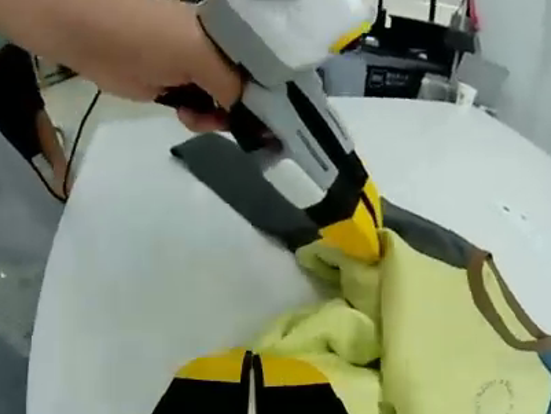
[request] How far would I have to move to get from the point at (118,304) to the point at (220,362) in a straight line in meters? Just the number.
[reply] 0.163
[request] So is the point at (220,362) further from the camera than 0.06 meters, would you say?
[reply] Yes
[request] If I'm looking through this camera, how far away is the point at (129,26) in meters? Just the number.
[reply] 0.115
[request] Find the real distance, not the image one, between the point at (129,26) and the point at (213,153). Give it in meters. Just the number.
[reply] 0.298
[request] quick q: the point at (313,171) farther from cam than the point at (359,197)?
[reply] No
